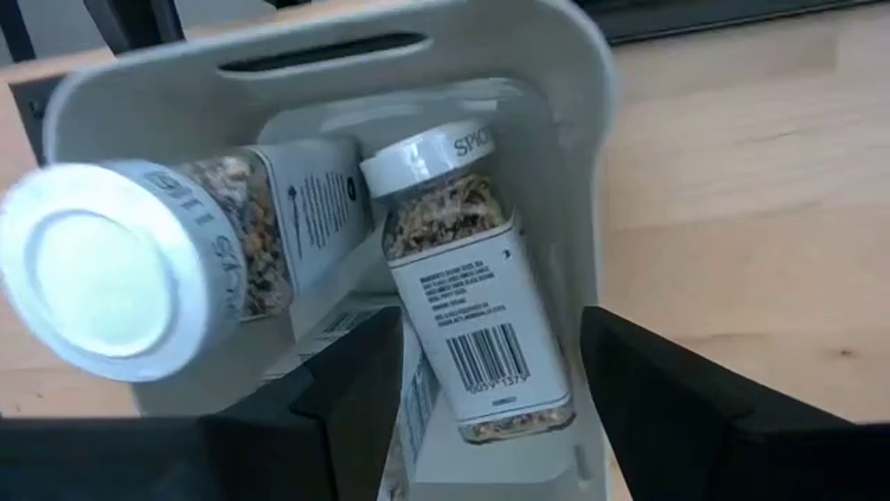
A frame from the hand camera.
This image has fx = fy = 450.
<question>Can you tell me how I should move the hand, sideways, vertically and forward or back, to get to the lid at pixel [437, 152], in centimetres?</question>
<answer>left 1.4 cm, up 3.9 cm and forward 3.6 cm</answer>
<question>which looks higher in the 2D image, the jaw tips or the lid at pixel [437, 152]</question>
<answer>the lid at pixel [437, 152]</answer>
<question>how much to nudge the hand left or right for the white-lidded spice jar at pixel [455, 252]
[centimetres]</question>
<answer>left 0.8 cm</answer>
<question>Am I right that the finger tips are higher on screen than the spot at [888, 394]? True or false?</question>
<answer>true</answer>
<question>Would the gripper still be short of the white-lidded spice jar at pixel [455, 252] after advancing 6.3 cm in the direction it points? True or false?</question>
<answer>false</answer>
